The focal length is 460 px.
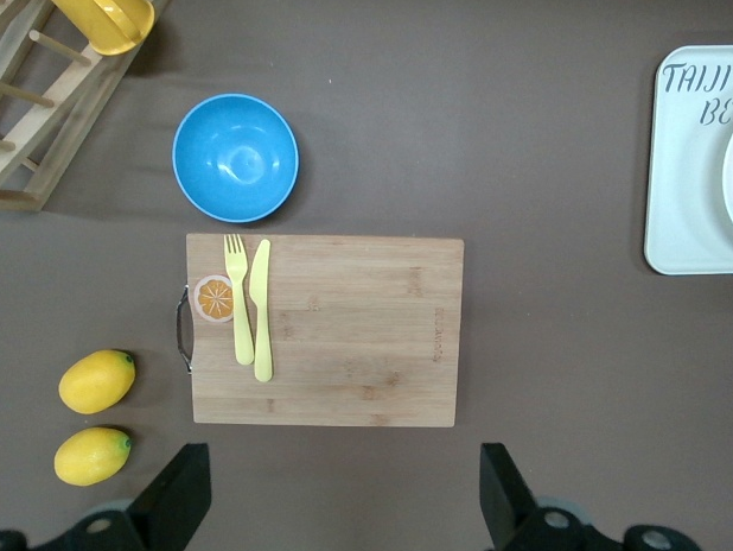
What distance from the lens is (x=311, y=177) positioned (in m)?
0.55

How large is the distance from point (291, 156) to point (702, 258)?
0.51 meters

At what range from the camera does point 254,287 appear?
1.811 ft

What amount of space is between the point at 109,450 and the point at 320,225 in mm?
370

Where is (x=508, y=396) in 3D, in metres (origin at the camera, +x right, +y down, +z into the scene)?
(0.182, 0.155, 0.586)

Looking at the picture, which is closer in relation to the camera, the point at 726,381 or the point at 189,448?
the point at 189,448

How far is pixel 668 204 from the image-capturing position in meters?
0.55

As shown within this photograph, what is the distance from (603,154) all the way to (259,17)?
0.43 metres

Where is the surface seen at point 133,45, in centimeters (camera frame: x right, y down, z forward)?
(-23.4, -23.1, 46.5)

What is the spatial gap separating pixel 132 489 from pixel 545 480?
1.798 feet

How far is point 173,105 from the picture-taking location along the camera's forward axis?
539 mm

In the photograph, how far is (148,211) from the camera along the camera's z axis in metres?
0.56

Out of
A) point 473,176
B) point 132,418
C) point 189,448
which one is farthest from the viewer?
point 132,418

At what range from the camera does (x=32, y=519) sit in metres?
0.61

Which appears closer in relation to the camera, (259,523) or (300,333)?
(300,333)

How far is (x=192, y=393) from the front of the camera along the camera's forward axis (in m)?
0.58

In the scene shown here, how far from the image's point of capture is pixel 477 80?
0.53 metres

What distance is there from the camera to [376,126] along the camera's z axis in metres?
0.54

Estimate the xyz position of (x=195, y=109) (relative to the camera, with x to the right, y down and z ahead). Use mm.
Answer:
(-180, -174, 486)

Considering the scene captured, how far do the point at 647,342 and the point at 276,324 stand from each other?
0.47 m

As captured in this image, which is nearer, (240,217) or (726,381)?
(240,217)

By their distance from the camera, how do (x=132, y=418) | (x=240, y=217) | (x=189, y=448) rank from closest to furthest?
(x=189, y=448) < (x=240, y=217) < (x=132, y=418)

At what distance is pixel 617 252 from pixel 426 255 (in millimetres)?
239
